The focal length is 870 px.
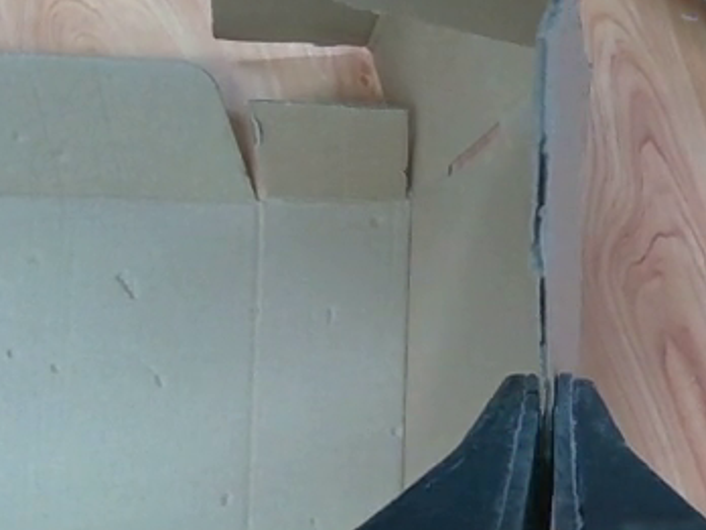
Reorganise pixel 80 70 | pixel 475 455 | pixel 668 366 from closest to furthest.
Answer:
1. pixel 475 455
2. pixel 668 366
3. pixel 80 70

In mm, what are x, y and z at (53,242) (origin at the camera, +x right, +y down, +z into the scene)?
(-112, -8, 369)

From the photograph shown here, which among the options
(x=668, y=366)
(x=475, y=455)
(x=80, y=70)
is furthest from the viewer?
(x=80, y=70)

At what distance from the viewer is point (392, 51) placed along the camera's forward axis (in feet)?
1.16

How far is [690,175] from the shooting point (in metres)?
0.35

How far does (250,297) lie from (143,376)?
0.165 feet

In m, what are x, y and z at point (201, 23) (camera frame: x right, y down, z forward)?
(-0.058, -0.097, 0.374)

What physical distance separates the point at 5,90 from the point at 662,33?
0.27 m

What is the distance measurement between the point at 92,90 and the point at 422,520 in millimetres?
319

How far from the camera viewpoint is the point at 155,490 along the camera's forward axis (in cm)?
35.4

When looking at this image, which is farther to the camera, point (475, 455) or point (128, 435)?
point (128, 435)

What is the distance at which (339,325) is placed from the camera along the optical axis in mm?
355

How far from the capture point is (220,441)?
35.4 cm

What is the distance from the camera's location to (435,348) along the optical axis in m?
0.34

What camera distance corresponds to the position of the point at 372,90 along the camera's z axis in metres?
0.36

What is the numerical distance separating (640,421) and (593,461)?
0.852ft

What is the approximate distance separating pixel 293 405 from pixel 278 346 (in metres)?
0.02

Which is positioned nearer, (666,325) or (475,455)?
(475,455)

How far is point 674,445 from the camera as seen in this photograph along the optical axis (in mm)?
336

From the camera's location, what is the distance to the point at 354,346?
35.3cm

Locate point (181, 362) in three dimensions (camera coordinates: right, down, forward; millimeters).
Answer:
(-64, 38, 359)

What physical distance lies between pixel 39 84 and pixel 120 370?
0.12m

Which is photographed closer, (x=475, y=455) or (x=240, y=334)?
(x=475, y=455)
